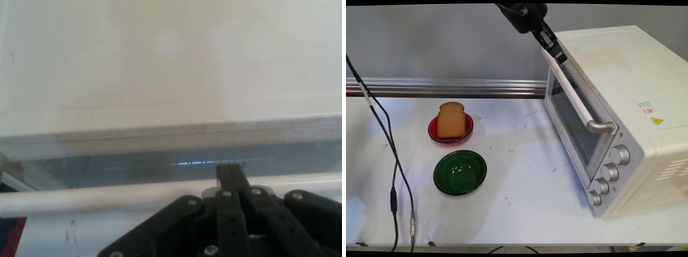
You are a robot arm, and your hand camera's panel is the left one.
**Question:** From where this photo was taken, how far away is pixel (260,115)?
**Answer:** 24.6 cm.

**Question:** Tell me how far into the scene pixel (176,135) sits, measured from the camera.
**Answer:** 25.4 cm.

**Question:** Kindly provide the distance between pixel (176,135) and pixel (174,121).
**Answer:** 1.5 cm.

